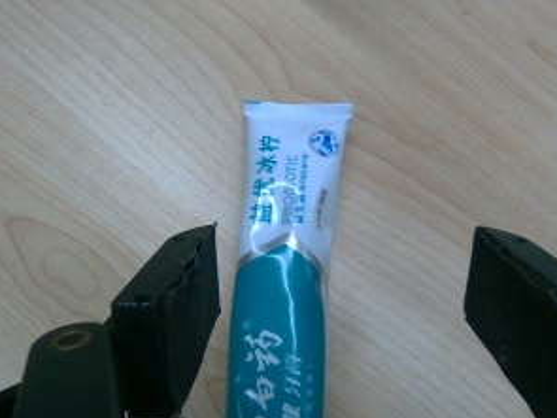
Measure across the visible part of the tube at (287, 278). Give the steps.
Physical span ~ 3.2 cm
Edges: (237, 275), (325, 281)
Span in pixels = sqrt((325 - 237)**2 + (281 - 275)**2) = 88 px
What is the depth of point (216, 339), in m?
0.157
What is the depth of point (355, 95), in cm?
19.3
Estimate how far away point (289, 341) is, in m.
0.136
